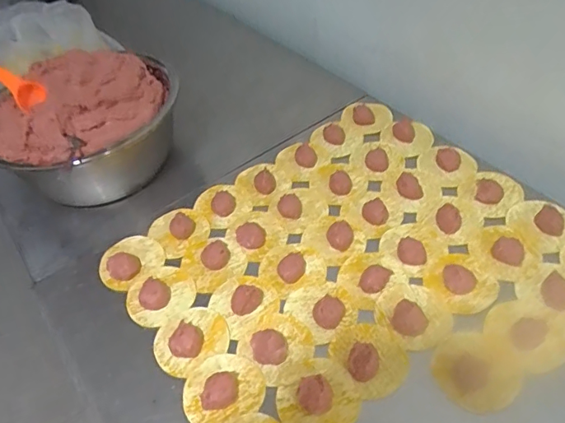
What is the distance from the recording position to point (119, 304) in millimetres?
592

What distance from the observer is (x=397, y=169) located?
0.69m

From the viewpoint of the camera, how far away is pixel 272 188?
0.69 meters

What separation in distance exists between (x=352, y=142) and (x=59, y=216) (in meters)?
0.45

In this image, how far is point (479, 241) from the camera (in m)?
0.60

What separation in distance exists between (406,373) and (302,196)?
27.7 centimetres

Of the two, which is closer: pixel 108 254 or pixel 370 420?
pixel 370 420

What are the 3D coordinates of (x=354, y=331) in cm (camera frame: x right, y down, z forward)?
(8.0, 13.3, 53.9)

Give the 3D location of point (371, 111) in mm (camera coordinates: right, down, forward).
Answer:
(142, -161, 781)

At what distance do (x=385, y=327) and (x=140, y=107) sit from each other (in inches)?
17.05

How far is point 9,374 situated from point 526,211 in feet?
4.39

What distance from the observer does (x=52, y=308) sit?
0.60 m

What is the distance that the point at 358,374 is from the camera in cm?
49.6

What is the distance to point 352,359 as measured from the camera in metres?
0.51

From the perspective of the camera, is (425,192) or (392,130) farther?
(392,130)

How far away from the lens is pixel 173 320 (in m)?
0.57

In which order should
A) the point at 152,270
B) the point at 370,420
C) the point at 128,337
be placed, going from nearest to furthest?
the point at 370,420 → the point at 128,337 → the point at 152,270

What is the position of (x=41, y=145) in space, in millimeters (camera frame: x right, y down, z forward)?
(-303, -83, 612)

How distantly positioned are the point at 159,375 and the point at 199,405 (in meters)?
0.06

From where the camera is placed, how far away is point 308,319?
0.55m

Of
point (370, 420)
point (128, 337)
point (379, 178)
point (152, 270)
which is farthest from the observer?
point (379, 178)

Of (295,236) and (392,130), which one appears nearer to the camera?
(295,236)

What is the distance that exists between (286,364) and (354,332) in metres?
0.08
